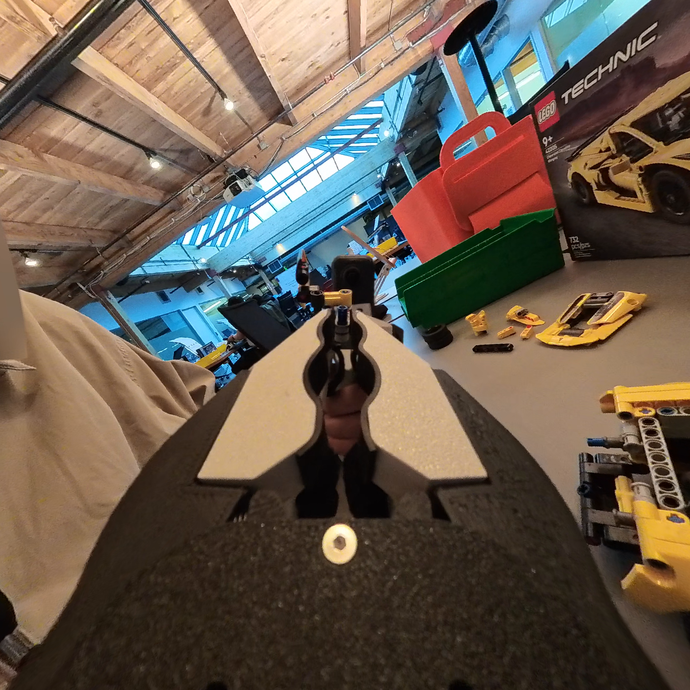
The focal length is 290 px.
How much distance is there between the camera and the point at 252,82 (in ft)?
12.141

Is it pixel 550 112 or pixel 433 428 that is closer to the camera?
pixel 433 428

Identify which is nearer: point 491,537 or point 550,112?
point 491,537

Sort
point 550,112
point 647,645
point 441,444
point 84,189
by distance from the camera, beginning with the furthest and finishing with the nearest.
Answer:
point 84,189
point 550,112
point 647,645
point 441,444

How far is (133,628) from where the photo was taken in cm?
4.1

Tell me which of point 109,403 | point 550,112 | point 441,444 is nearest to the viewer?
point 441,444

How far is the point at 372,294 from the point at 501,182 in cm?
58.6

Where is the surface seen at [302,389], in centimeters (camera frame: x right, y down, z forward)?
(-1.3, 1.3, 8.8)

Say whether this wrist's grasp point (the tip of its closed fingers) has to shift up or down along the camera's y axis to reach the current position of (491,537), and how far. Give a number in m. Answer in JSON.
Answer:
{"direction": "down", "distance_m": 0.051}

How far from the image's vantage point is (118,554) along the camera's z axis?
52 mm

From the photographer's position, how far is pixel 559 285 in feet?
1.517

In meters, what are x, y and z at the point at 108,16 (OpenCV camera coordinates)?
(-1.551, -2.154, 1.897)

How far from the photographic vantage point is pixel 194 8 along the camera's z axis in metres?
2.562

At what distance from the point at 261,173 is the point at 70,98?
2541 millimetres

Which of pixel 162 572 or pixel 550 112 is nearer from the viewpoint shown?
pixel 162 572

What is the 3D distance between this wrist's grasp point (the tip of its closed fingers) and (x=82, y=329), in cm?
32.4

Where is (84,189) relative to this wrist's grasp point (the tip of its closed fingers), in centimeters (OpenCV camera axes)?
(-323.4, -191.6, 344.5)

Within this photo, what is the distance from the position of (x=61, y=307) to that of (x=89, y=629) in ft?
1.291

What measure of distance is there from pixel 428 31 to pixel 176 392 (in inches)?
231.14

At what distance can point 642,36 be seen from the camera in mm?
292

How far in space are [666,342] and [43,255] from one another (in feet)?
20.145

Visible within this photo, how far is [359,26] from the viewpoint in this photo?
3483 millimetres

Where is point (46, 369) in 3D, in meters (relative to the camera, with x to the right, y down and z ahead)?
(-0.267, 0.022, 0.259)

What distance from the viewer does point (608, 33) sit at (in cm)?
346.5

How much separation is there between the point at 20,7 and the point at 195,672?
3.418 metres

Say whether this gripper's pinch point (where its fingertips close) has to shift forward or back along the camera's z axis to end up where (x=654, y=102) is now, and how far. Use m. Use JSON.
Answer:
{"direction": "forward", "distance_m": 0.155}

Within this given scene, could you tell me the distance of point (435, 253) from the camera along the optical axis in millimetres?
880
